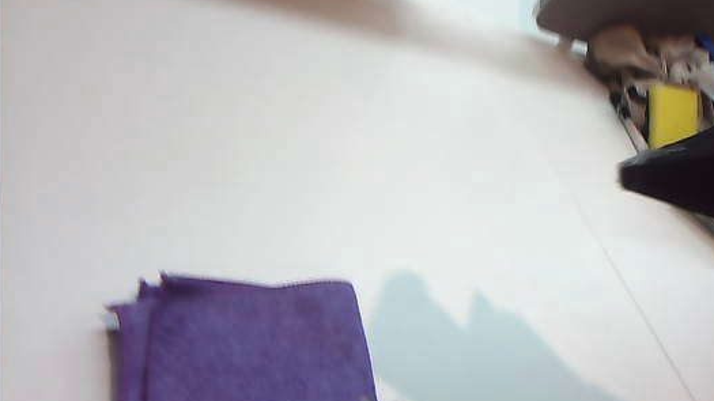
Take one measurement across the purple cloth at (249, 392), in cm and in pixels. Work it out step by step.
Physical size ≈ 15.2 cm
Edges: (116, 392), (374, 392)
Apparent size = 374 - 116 = 258 px
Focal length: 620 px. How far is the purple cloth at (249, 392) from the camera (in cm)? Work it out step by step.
Depth = focal length × physical size / apparent size = 620 × 15.2 / 258 = 36.5 cm
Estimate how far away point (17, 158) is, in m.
0.41
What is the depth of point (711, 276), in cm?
78.9
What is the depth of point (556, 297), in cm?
60.4
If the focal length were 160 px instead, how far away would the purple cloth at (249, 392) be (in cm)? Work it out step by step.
Depth = focal length × physical size / apparent size = 160 × 15.2 / 258 = 9.4 cm
